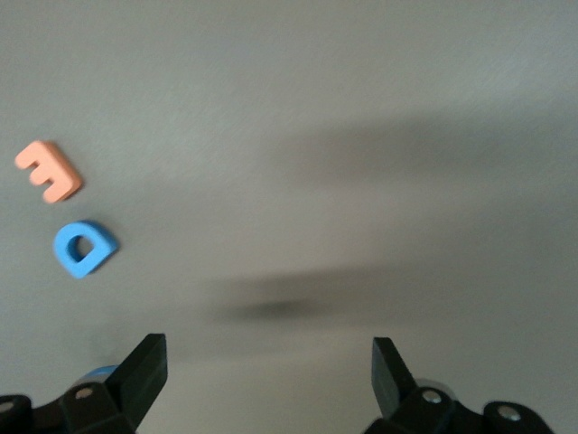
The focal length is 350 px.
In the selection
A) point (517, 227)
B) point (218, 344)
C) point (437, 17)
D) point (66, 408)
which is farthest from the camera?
point (218, 344)

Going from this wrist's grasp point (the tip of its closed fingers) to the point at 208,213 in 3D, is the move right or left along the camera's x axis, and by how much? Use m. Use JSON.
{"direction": "left", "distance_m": 0.037}

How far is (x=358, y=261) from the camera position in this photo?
0.657 feet

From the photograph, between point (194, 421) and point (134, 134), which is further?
point (194, 421)

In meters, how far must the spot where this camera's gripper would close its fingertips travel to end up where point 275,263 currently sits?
0.05

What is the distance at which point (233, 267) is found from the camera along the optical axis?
0.21 meters

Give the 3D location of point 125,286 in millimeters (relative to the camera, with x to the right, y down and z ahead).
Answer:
(-102, 40, 214)

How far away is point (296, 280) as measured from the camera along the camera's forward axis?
0.20 meters

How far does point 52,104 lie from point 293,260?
0.16 m

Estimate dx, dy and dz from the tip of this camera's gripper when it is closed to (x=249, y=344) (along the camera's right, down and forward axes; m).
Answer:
(-0.016, 0.015, 0.053)

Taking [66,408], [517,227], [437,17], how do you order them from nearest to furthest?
[66,408] → [437,17] → [517,227]

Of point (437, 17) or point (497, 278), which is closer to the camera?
point (437, 17)

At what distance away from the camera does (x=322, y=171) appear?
19.0cm

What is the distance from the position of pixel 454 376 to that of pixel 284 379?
0.10m

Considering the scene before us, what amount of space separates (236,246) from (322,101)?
3.67 inches

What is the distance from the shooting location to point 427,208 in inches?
7.52

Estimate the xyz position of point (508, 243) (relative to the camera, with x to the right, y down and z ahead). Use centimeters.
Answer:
(12.0, 1.3, 19.2)

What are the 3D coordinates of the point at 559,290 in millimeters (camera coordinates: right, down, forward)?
(152, 40, 197)

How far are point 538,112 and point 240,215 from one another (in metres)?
0.17

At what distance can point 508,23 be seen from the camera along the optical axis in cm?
16.9

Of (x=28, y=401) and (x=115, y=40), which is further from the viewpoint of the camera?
(x=115, y=40)

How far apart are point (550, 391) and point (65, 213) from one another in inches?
12.22

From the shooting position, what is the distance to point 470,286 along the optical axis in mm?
199

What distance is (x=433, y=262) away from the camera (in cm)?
19.8

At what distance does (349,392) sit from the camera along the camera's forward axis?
0.722 feet

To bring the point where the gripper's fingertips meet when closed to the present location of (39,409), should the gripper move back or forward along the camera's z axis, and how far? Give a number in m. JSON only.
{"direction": "back", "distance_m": 0.060}

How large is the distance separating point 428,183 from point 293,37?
0.10 meters
